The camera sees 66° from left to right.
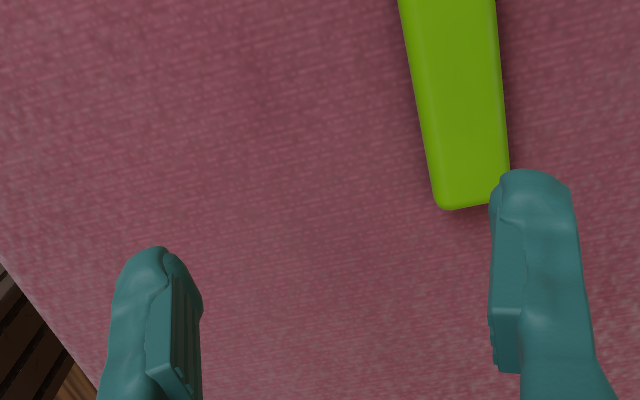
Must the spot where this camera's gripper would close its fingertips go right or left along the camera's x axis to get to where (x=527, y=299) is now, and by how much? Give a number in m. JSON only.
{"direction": "right", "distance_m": 0.030}

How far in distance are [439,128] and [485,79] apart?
19mm

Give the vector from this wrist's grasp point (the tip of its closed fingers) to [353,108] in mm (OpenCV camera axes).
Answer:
(7, -41, 40)

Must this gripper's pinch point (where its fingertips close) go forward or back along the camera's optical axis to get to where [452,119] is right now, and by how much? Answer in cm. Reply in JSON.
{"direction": "forward", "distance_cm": 2.9}

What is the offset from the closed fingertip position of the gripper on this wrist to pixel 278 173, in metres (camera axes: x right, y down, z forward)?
(-0.018, -0.020, 0.053)

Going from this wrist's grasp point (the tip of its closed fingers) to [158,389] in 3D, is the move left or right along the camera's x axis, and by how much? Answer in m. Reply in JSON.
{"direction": "left", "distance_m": 0.033}

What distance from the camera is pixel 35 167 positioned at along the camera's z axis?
178 millimetres

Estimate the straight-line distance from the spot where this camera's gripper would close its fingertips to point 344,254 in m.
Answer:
0.072

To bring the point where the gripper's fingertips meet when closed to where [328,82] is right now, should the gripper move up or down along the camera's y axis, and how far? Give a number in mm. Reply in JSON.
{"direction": "up", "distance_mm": 48}

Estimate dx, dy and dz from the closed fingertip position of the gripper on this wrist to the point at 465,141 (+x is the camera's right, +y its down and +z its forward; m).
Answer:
(0.042, -0.029, 0.032)

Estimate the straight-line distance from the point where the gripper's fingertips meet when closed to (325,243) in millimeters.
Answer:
69

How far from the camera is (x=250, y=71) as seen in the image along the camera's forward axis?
0.157m

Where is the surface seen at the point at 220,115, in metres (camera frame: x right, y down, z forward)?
(-0.033, -0.028, 0.165)

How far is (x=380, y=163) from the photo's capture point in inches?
6.79

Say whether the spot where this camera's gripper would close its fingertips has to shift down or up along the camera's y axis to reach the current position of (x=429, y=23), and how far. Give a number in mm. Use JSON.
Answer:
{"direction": "up", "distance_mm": 60}

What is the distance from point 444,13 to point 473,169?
0.050 m

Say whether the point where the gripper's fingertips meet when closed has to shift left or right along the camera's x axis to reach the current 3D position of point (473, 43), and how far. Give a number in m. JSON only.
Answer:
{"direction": "right", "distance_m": 0.039}

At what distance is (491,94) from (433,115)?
0.018 meters

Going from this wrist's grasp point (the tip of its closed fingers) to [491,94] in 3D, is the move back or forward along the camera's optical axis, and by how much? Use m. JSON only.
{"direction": "forward", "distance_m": 0.024}

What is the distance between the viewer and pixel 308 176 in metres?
0.176
